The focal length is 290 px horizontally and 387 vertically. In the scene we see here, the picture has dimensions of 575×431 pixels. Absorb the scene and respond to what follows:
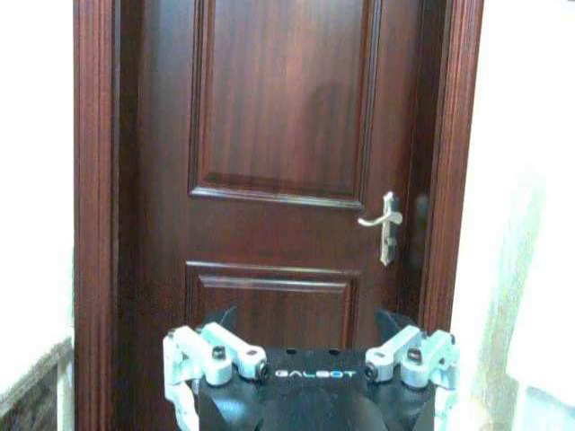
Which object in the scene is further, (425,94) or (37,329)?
(425,94)

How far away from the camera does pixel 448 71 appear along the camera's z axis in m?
0.68

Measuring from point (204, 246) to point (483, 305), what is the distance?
2.345 ft

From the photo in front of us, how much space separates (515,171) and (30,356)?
1.09 metres

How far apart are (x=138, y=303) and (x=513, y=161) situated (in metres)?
0.96

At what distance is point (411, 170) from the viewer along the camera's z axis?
2.538 ft

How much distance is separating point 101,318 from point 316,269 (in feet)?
1.62

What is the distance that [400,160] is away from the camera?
0.78m

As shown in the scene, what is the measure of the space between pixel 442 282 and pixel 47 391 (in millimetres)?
857

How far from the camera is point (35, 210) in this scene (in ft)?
1.99

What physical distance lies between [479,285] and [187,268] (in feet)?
2.40

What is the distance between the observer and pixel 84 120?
58.2cm

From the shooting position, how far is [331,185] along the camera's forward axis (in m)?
0.76

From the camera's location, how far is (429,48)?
0.73 m

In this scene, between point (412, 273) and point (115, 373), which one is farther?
point (412, 273)

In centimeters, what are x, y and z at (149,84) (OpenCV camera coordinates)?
(-33.1, -22.7, 67.2)

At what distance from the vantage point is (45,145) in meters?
0.60

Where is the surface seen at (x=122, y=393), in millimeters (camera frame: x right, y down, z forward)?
(-388, 305, 660)

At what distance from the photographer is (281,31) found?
718mm

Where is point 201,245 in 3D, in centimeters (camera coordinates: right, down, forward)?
(-22.5, 5.5, 72.2)
